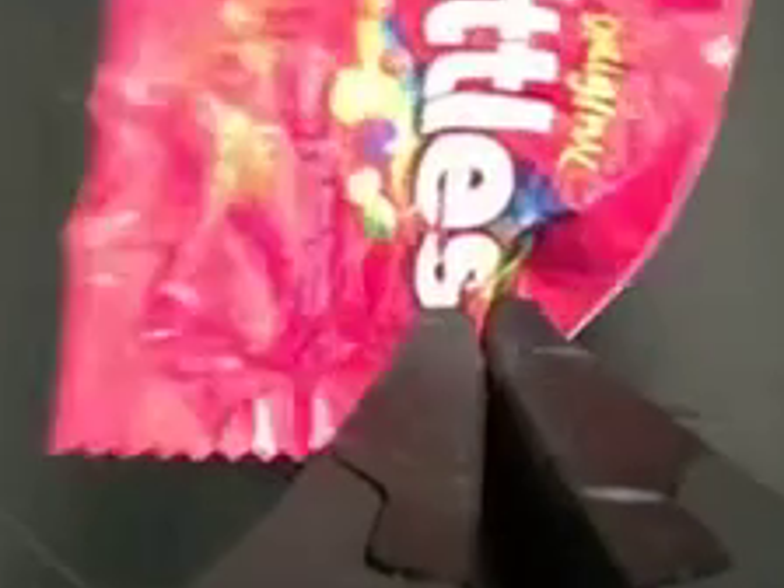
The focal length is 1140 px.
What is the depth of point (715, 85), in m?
0.129
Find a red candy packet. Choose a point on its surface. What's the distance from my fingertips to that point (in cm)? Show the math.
Where the fingertips would meet: at (468, 376), depth ≈ 10.9 cm
Red candy packet: at (428, 8), depth ≈ 13.1 cm
Forward = object depth − fingertip depth = 13.1 − 10.9 = 2.2 cm
Right of the fingertips ≈ -0.2 cm
Down from the fingertips ≈ -3.8 cm
Total distance = √(forward² + right² + down²) = √(2.2² + (-0.2)² + (-3.8)²) = 4.4 cm
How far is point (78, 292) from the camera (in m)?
0.134
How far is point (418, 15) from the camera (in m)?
0.131
